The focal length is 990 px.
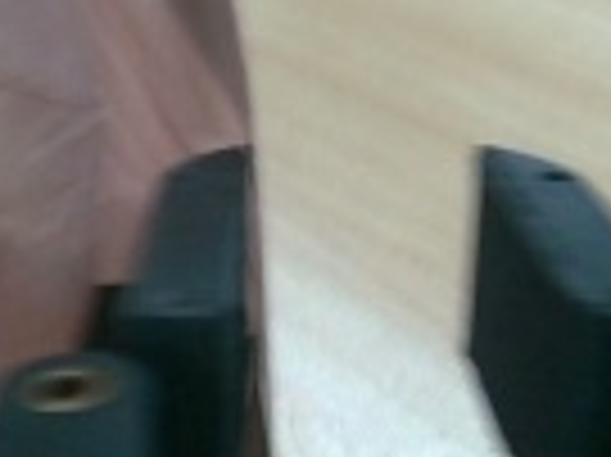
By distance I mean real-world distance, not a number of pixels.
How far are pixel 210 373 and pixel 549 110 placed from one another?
0.814 feet

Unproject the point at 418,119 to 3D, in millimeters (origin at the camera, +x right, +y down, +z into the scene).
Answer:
(36, -35, 311)

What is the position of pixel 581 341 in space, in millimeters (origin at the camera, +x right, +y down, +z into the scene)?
(20, 8, 74)

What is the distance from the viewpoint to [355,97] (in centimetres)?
32.1

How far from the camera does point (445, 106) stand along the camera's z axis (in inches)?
12.29

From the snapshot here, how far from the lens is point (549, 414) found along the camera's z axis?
0.265ft

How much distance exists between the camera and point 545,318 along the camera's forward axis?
0.266 ft

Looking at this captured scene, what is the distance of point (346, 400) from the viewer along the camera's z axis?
0.868 ft

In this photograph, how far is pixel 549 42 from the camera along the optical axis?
319 millimetres

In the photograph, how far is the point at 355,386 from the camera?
266 mm

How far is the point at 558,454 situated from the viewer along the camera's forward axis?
79mm

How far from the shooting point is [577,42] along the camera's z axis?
1.040 feet

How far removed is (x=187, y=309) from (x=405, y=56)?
265mm

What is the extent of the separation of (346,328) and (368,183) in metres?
0.049

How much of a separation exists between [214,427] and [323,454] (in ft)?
0.614

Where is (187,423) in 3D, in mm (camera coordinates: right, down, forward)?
(-9, 15, 76)

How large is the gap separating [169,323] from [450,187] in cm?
22.9
